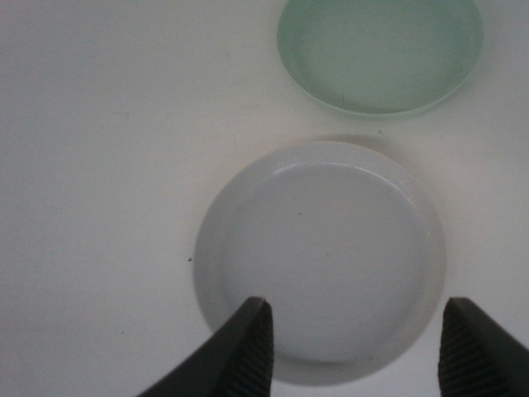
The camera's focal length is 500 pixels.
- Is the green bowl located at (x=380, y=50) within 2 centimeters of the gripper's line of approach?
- no
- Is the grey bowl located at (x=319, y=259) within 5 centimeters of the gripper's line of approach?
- no
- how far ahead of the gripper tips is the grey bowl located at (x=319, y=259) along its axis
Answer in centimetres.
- approx. 23.7 centimeters
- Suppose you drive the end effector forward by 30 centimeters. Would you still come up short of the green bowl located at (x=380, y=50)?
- yes
